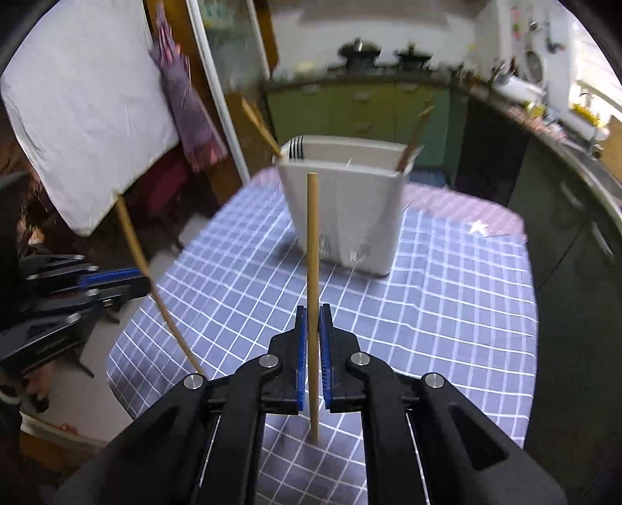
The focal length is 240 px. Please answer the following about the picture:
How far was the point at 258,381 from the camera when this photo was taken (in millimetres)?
71

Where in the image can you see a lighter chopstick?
(312, 241)

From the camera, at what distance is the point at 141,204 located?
109.7 centimetres

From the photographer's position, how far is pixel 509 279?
26.0 cm

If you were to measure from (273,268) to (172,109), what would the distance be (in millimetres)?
1241

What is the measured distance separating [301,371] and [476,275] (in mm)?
314

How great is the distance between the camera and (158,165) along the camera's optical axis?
110.5 cm

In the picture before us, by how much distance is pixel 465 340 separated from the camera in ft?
0.747

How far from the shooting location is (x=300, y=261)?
0.351 metres

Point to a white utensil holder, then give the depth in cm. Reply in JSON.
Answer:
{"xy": [346, 210], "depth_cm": 24.9}

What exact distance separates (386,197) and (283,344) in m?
0.171

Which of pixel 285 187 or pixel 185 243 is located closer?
pixel 285 187

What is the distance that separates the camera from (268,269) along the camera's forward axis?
35.1cm

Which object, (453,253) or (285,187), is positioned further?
(453,253)

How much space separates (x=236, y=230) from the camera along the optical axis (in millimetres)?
425

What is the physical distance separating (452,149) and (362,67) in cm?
88.2

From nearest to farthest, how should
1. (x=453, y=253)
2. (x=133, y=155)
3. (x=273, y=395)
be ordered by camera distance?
(x=273, y=395) → (x=453, y=253) → (x=133, y=155)

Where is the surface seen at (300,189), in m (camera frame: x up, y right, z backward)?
(0.072, -0.009, -0.256)

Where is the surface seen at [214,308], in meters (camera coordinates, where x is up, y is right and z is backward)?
(-0.075, -0.134, -0.318)

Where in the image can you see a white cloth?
[86, 105]
